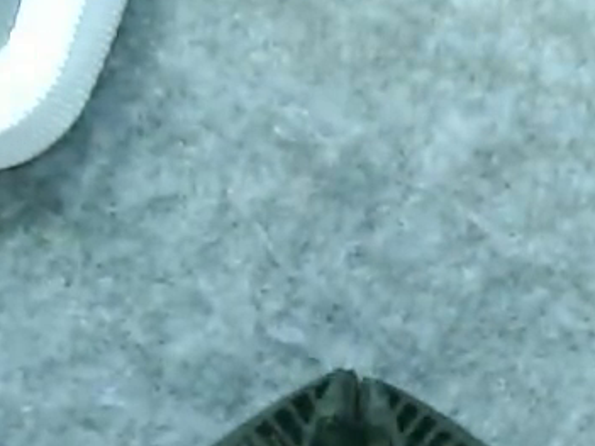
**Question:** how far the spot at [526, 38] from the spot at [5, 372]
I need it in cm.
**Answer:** approx. 11.8cm

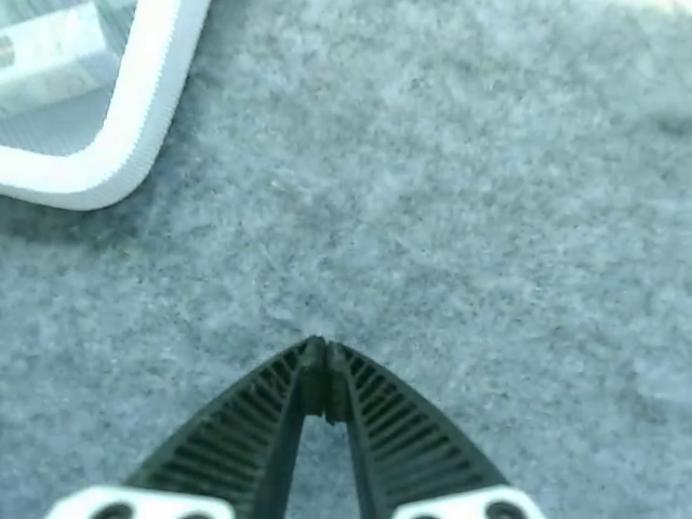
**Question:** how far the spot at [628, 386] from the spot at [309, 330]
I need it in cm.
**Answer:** approx. 9.1cm

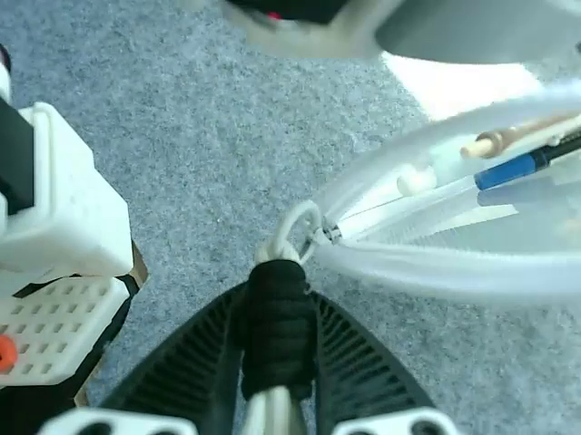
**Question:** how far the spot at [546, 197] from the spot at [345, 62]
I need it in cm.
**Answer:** approx. 15.0cm

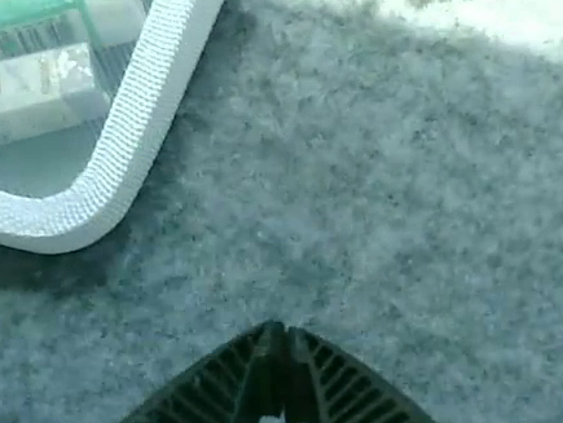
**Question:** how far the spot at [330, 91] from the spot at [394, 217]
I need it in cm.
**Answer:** approx. 4.1cm

